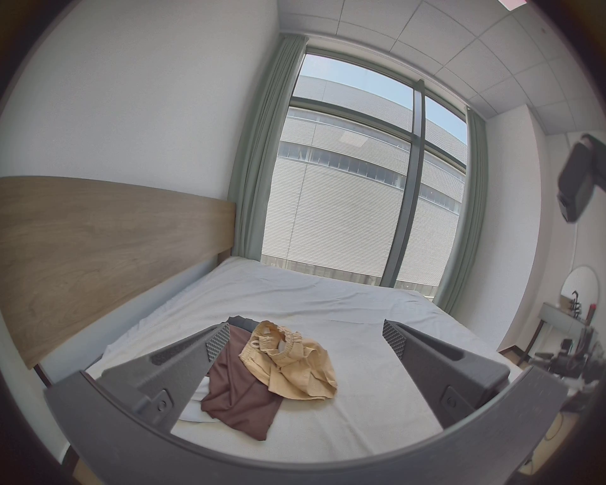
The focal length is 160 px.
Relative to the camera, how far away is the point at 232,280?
38.04 inches

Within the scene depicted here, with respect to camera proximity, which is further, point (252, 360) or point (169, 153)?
point (169, 153)

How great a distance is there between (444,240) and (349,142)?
154.5 cm

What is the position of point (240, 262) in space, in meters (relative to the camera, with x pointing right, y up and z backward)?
(-0.509, -0.162, -1.300)

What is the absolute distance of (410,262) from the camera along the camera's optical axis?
156.2 cm

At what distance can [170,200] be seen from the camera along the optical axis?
57.4 centimetres

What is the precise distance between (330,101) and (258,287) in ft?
6.150

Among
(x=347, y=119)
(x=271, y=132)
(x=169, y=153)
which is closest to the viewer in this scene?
(x=169, y=153)

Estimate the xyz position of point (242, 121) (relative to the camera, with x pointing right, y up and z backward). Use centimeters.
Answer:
(-51.6, 104.5, -115.9)

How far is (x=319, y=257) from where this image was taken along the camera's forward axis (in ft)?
5.291

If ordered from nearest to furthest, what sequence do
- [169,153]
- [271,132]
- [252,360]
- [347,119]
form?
[252,360]
[169,153]
[271,132]
[347,119]

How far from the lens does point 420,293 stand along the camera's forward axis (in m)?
1.489

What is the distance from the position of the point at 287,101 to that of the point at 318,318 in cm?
172.4

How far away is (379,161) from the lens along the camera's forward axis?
150.7 centimetres

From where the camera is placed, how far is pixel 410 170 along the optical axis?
1.495m

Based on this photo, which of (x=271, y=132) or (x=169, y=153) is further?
(x=271, y=132)

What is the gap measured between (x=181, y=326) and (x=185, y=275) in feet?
1.240

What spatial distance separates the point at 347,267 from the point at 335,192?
0.771m

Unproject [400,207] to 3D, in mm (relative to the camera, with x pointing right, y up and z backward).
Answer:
(1060, 378, -1593)

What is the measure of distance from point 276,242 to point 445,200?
1988mm

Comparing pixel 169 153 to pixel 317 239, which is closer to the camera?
pixel 169 153

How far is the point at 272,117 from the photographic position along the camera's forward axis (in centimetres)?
119.3

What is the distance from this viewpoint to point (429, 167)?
4.808ft
